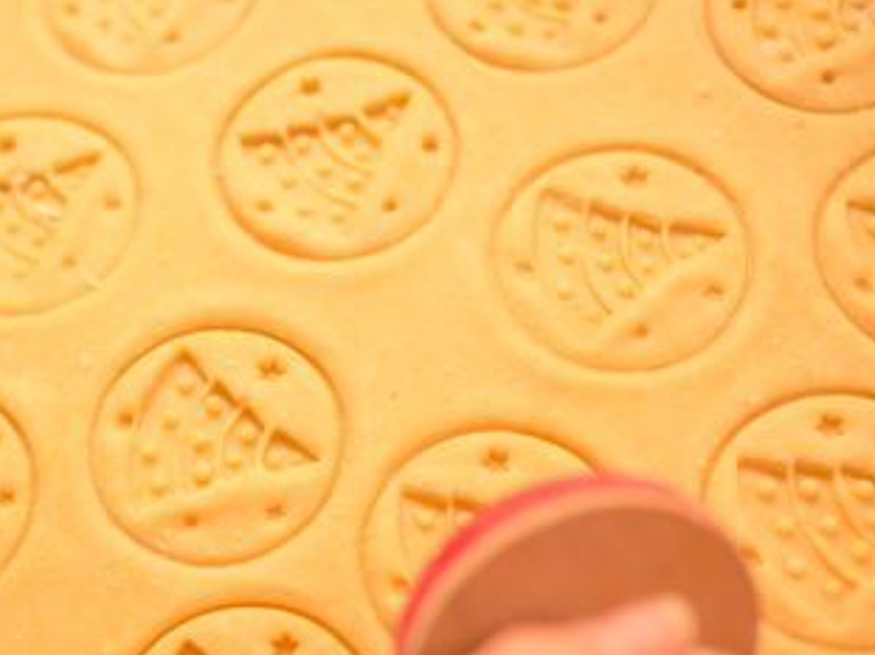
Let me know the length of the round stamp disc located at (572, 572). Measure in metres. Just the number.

0.062

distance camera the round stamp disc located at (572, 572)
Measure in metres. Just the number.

0.408

